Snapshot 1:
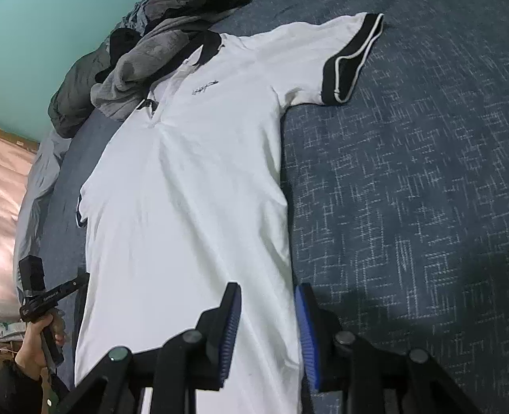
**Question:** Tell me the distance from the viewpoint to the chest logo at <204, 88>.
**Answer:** 380 mm

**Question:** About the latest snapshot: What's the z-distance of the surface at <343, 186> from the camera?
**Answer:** 200 mm

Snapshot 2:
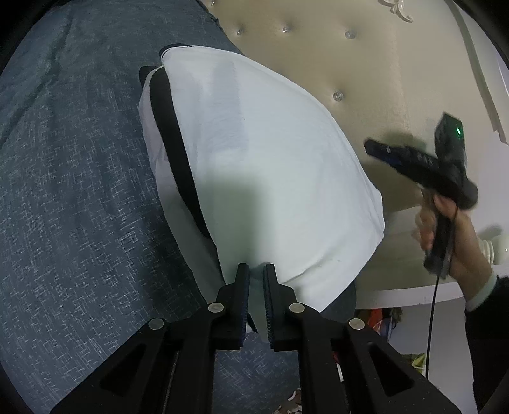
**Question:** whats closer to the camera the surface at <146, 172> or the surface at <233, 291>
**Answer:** the surface at <233, 291>

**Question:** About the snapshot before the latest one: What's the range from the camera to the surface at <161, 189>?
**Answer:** 340 mm

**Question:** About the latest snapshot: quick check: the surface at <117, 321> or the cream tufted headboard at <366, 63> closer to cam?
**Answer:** the surface at <117, 321>

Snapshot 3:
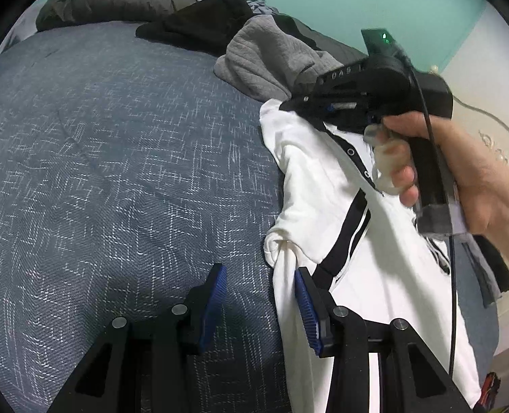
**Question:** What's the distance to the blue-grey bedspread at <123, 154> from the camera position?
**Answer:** 145 mm

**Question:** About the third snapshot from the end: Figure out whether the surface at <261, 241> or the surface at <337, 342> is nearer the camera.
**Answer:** the surface at <337, 342>

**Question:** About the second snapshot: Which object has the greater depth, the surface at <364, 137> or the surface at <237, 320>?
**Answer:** the surface at <364, 137>

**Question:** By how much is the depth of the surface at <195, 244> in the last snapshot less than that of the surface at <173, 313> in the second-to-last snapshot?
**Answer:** 95 mm

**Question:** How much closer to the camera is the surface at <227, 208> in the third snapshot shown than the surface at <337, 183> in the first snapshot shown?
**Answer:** 46 mm

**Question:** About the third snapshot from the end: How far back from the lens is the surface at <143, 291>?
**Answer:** 292 mm

